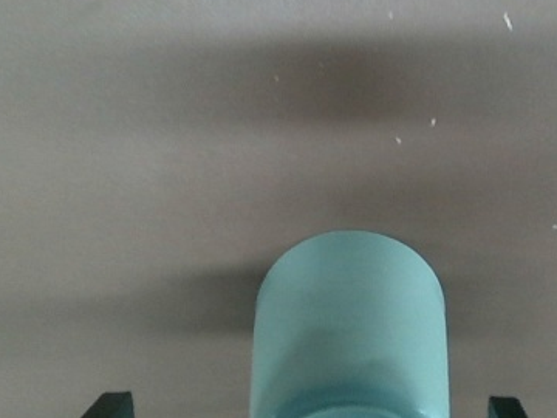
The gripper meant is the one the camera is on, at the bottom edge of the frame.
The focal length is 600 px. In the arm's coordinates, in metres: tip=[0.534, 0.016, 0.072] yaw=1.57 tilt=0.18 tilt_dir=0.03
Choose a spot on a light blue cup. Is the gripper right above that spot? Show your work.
Light blue cup: at (350, 352)
Where the gripper would land: (317, 410)
Offset right in the picture ≈ 0.009 m
Offset up in the picture ≈ 0.014 m
Picture right, in the arm's axes = (cos(yaw), sin(yaw)) = (cos(1.57), sin(1.57)) = (0.001, 1.000)
Picture up, in the arm's axes = (-sin(yaw), cos(yaw)) = (-1.000, 0.001)
Move = offset right × picture right + offset up × picture up = 0.009 × (0.001, 1.000) + 0.014 × (-1.000, 0.001) = (-0.014, 0.009) m
New position = tip + move = (0.534, 0.016) + (-0.014, 0.009) = (0.520, 0.025) m
Distance to move = √((-0.014)² + 0.009²) = 0.017 m
Lined up (within 0.02 m)? 0.017 < 0.02, so yes
